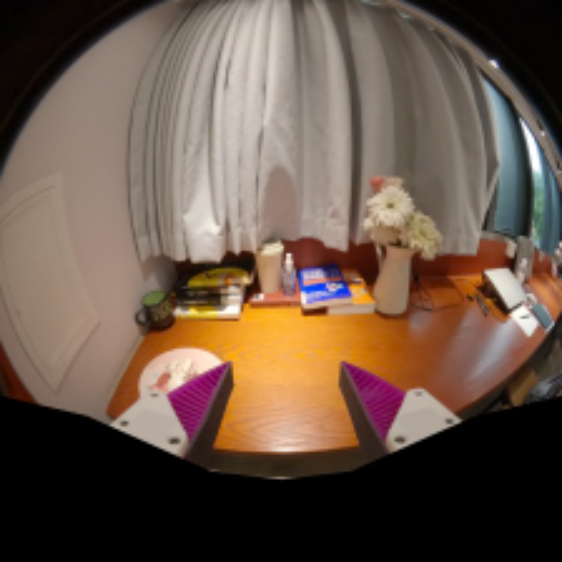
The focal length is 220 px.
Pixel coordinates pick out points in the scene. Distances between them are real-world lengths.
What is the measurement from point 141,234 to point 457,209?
1.002 m

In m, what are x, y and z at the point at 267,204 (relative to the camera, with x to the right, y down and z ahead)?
(-0.037, -0.198, 0.551)

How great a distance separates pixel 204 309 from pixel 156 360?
21.6cm

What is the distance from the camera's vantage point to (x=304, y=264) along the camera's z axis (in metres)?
0.786

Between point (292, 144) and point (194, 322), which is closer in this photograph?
point (292, 144)

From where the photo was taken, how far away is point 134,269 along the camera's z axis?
0.530 meters

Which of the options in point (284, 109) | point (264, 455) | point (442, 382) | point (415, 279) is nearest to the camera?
point (264, 455)

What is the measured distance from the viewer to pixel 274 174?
0.509m

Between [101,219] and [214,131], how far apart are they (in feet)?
1.129

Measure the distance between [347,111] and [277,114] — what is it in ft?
0.592

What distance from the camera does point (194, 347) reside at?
530 mm

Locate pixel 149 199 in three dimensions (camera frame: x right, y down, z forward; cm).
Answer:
(-37.7, -23.0, 51.2)

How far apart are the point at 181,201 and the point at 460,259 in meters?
1.130

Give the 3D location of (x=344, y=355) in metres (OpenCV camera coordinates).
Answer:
(0.154, 0.181, 0.497)

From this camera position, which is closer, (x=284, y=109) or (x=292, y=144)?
(x=284, y=109)

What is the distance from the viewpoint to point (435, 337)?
503 mm

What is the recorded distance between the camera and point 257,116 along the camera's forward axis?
42.0cm

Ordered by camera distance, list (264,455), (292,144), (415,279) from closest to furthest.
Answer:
(264,455) < (292,144) < (415,279)

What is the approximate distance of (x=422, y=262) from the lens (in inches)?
30.88

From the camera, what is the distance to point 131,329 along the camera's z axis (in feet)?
1.652

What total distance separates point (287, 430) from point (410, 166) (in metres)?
0.838

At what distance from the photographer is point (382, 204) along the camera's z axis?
0.460 metres

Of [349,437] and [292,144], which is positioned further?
[292,144]
